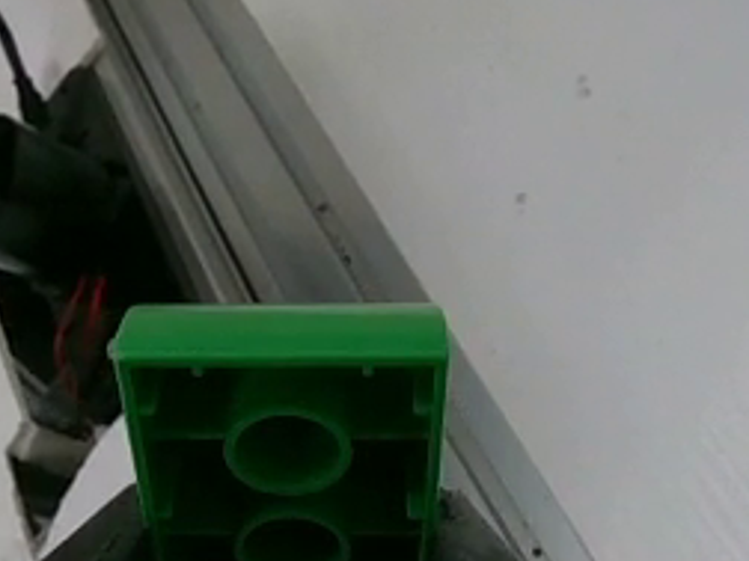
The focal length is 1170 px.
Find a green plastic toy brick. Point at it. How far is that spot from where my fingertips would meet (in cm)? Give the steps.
Where the fingertips would meet: pixel (294, 515), depth ≈ 14.9 cm
Green plastic toy brick: pixel (286, 420), depth ≈ 11.8 cm
Forward = object depth - fingertip depth = 11.8 - 14.9 = -3.1 cm
Right of the fingertips ≈ 0.0 cm
Down from the fingertips ≈ -1.4 cm
Distance = √(forward² + right² + down²) = √((-3.1)² + 0.0² + (-1.4)²) = 3.4 cm
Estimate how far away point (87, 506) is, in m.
0.481
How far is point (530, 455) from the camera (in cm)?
34.9
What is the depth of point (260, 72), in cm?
50.5
